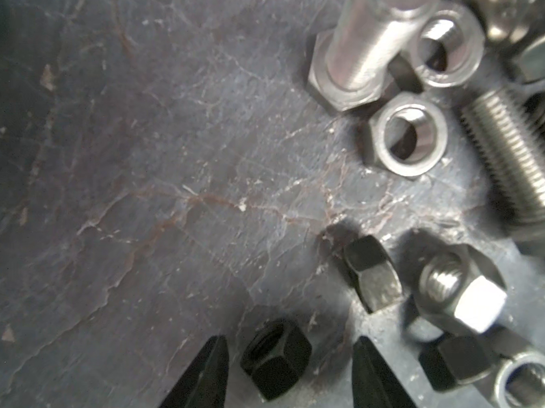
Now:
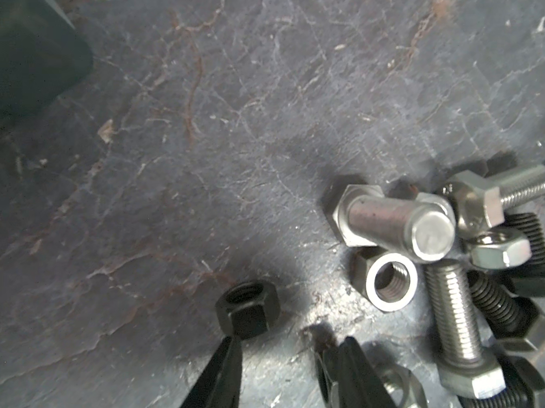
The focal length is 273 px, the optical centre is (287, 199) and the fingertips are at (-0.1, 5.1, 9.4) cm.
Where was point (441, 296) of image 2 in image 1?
[489, 136]
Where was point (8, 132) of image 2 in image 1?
out of view
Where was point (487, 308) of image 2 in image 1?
out of view
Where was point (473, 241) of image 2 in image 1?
[518, 49]
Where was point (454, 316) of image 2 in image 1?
[514, 155]
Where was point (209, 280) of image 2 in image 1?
[197, 205]
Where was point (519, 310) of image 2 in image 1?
out of view
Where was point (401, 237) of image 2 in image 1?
[372, 19]
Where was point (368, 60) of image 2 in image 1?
out of view
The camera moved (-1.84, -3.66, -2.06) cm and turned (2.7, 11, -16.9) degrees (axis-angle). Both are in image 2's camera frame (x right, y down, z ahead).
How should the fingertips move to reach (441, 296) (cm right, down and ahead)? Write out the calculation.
Same point in image 1: (489, 136)
Lens distortion: small, but non-square pixels can throw off triangulation
Estimated depth ≈ 11.8 cm
Right of the camera ≈ 6.7 cm
Down from the camera ≈ 3.9 cm
Offset = (right, down, depth) - fingertips = (6.7, 3.9, 11.8) - (-0.1, 5.1, 9.4) = (6.8, -1.2, 2.4) cm
Between the fingers? no
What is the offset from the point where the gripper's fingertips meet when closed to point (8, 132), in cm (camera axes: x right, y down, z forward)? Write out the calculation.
Same point in image 1: out of view, so can't triangulate
Estimated depth ≈ 9.5 cm
Right of the camera = (x - centre x) · depth / focal length = (8 - 287) · 9.5 / 273 = -9.7 cm
Down from the camera = (y - centre y) · depth / focal length = (132 - 199) · 9.5 / 273 = -2.3 cm
Offset = (right, down, depth) - fingertips = (-9.7, -2.3, 9.5) - (-0.1, 5.1, 9.4) = (-9.6, -7.4, 0.1) cm
Between the fingers? no
